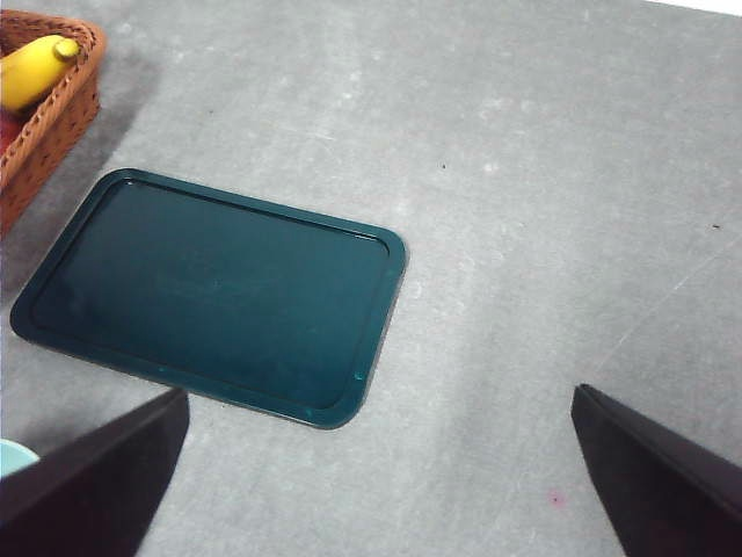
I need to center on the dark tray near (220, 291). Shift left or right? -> left
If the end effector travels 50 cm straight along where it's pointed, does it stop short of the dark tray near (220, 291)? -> no
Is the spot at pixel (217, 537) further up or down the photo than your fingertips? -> down
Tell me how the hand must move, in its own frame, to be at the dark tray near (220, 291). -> left by 12.2 cm, down by 8.3 cm, forward by 26.4 cm
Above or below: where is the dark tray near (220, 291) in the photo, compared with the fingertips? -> above
